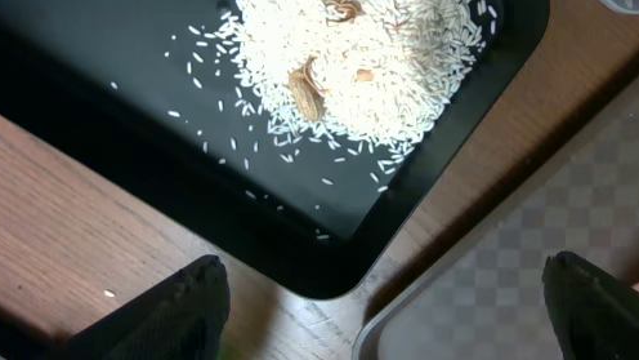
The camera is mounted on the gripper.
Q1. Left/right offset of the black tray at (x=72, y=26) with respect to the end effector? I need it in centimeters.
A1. 16.8cm left to line up with the black tray at (x=72, y=26).

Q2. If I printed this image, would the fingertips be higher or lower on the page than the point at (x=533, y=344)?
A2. The fingertips are higher in the image.

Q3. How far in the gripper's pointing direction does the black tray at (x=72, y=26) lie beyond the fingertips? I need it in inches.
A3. About 6.1in, forward only.

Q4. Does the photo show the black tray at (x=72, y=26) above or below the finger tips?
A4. The black tray at (x=72, y=26) appears above the finger tips in the photo.

